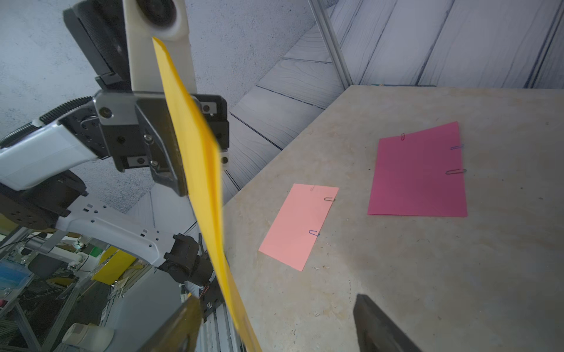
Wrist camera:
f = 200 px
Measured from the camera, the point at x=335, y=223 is 0.42 m away.
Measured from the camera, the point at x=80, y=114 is 0.23 m away.
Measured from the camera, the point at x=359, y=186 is 0.44 m away.
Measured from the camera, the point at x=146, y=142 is 0.15 m away.
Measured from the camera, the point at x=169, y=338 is 0.07 m away.
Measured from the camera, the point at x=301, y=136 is 0.71 m away.
